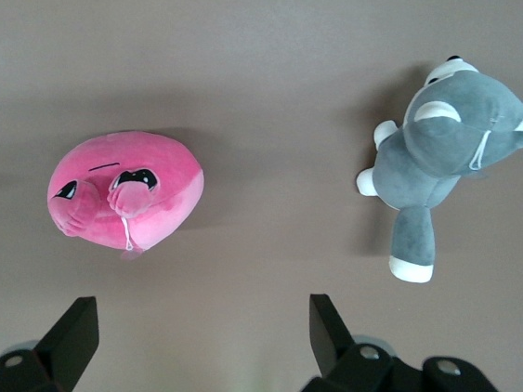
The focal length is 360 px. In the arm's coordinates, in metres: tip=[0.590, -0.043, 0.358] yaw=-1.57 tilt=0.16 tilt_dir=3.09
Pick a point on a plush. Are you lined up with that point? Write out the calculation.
Plush: at (124, 189)
Going straight down, the gripper lands at: (219, 144)
Error right in the picture ≈ -0.085 m
Error up in the picture ≈ -0.005 m
Picture right, in the arm's axes = (cos(yaw), sin(yaw)) = (cos(-1.57), sin(-1.57)) = (0.001, -1.000)
Picture up, in the arm's axes = (-sin(yaw), cos(yaw)) = (1.000, 0.001)
Move = error right * picture right + error up * picture up = -0.085 * (0.001, -1.000) + (-0.005) * (1.000, 0.001) = (-0.005, 0.085) m
Goal = tip + move = (0.590, -0.043) + (-0.005, 0.085) = (0.585, 0.042) m
Length of the move = sqrt((-0.005)^2 + 0.085^2) = 0.085 m
Lined up (within 0.02 m)? 0.085 >= 0.02, so no
